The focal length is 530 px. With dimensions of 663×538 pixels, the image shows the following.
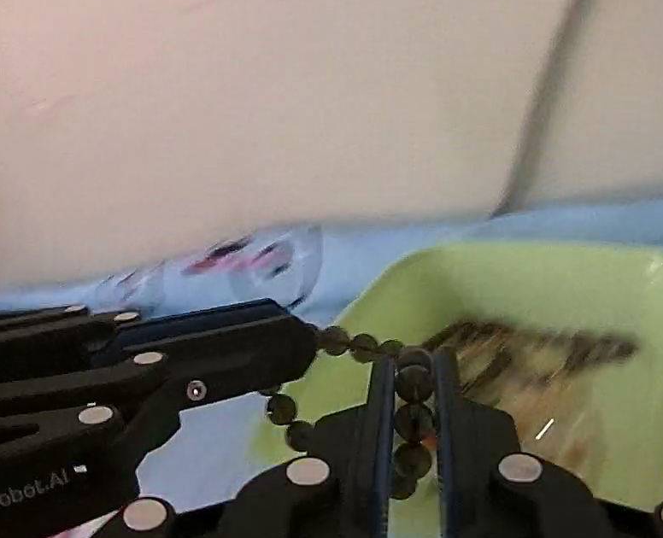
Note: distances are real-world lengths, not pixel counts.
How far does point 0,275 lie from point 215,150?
420mm

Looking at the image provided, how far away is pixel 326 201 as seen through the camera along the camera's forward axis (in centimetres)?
37.6

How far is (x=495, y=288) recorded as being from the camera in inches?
11.33

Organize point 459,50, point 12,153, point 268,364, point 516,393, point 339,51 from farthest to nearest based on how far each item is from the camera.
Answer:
point 12,153, point 339,51, point 459,50, point 516,393, point 268,364

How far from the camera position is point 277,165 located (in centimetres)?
37.1

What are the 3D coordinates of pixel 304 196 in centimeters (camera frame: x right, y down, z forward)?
(-2.0, -5.2, 38.0)

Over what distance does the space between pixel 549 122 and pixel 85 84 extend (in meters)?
0.357

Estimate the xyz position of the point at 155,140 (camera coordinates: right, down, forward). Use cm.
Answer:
(-14.3, -9.9, 39.3)

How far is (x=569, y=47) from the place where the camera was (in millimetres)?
258

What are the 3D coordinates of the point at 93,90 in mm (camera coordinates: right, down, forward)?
(-201, -141, 384)

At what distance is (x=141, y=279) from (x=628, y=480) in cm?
39.5

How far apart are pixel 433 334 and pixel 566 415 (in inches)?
3.88

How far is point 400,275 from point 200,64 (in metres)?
0.202

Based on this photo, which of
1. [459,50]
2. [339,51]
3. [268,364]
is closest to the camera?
[268,364]

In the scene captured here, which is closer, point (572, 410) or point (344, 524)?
point (344, 524)

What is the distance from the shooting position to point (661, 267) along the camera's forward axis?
0.212m

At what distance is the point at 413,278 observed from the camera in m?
0.303

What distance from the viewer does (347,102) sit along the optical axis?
326mm

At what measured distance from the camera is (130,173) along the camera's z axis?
1.382 ft

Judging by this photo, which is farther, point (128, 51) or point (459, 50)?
point (128, 51)

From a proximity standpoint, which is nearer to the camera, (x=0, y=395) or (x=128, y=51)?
(x=0, y=395)

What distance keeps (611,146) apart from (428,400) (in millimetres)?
245

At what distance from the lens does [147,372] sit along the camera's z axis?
0.105 metres
